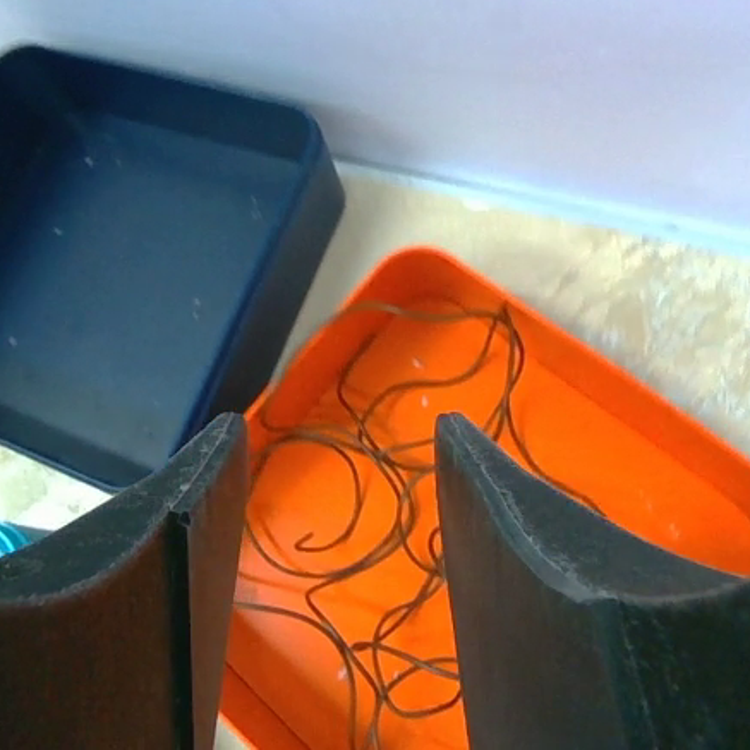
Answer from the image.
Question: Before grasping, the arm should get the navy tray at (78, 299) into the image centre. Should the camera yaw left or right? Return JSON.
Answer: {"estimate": "left"}

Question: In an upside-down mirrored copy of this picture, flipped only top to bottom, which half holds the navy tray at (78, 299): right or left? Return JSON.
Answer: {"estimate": "left"}

